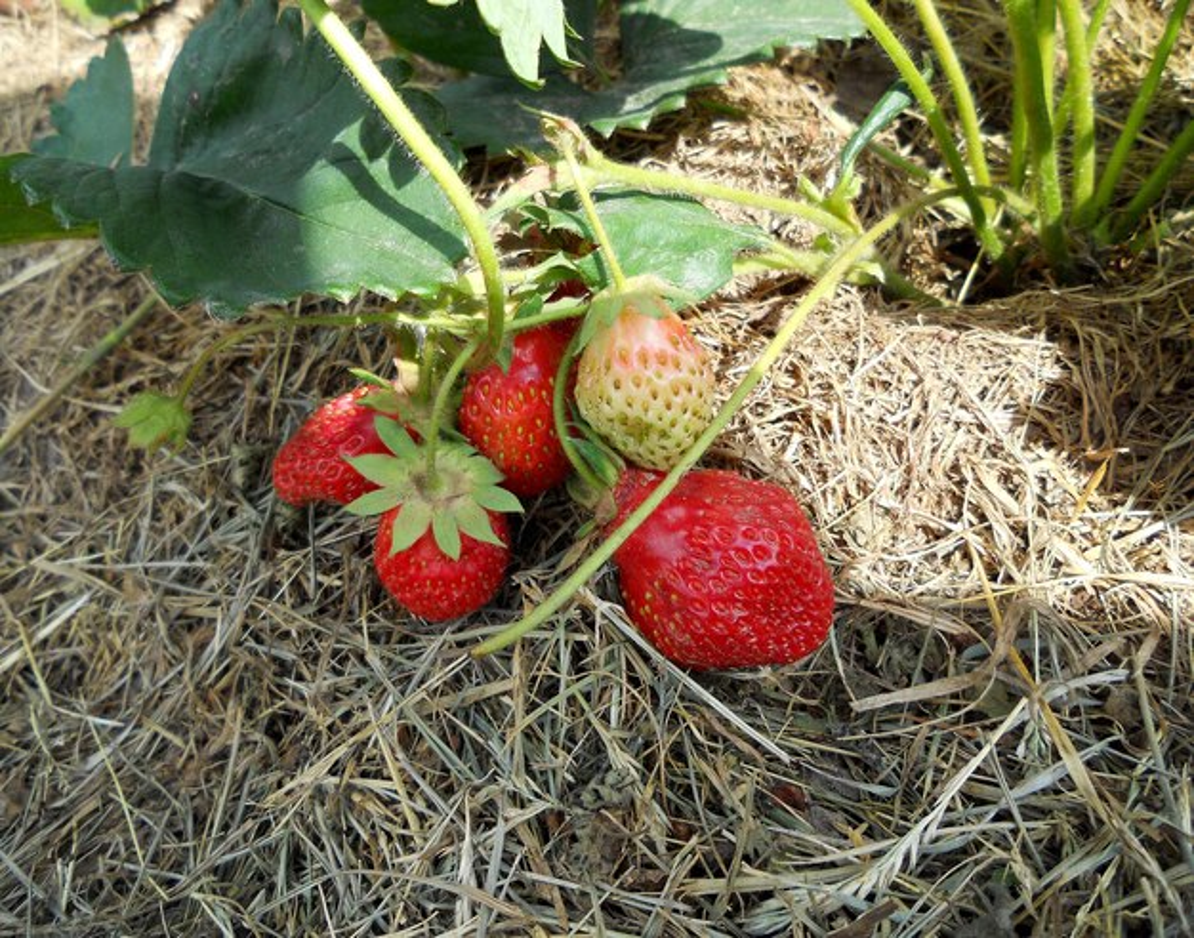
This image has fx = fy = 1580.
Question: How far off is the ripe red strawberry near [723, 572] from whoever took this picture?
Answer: Around 266 millimetres

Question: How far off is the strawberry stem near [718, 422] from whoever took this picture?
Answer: Around 261 millimetres

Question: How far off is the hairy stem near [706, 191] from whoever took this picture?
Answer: Around 284 millimetres

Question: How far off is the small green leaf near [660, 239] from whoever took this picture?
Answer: Around 279 millimetres

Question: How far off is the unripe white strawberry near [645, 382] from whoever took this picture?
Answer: Around 261 millimetres

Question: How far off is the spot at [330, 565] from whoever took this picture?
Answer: Around 313 millimetres

